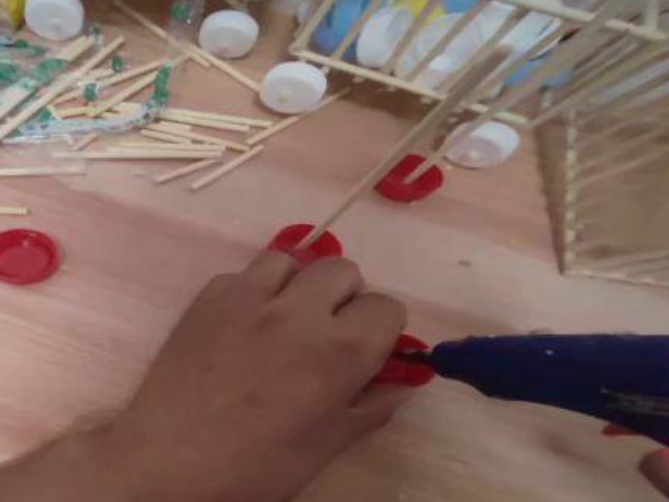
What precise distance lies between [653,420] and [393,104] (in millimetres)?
239

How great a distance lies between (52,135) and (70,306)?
118 millimetres

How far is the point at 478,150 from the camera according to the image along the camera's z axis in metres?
0.318

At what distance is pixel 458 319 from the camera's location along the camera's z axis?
0.274 meters

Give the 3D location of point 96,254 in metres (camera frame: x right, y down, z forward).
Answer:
(-0.104, 0.000, 0.210)

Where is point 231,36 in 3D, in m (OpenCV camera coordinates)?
(-0.057, -0.154, 0.290)

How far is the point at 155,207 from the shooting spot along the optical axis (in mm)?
236

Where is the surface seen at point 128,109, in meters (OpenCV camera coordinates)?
(-0.105, -0.100, 0.256)

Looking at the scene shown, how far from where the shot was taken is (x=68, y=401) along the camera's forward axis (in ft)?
0.557

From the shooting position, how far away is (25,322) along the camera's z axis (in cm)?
17.7

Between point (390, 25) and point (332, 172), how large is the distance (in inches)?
3.39

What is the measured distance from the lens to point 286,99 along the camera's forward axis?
0.922 ft

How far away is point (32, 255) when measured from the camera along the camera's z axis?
187mm

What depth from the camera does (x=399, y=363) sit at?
0.229 metres

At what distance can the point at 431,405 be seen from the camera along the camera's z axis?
0.813 ft
